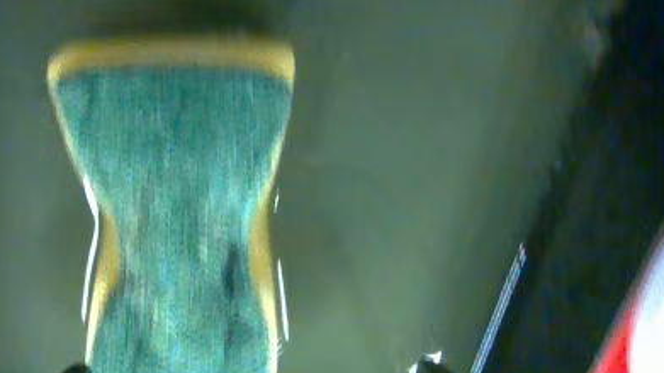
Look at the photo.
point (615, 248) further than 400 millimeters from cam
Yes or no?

No

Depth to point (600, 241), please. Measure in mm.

151 millimeters

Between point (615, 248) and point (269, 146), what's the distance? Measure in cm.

9.0 centimeters

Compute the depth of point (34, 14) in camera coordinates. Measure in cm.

12.6 centimeters

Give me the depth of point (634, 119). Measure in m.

0.144 meters

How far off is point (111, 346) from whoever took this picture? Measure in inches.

5.4 inches

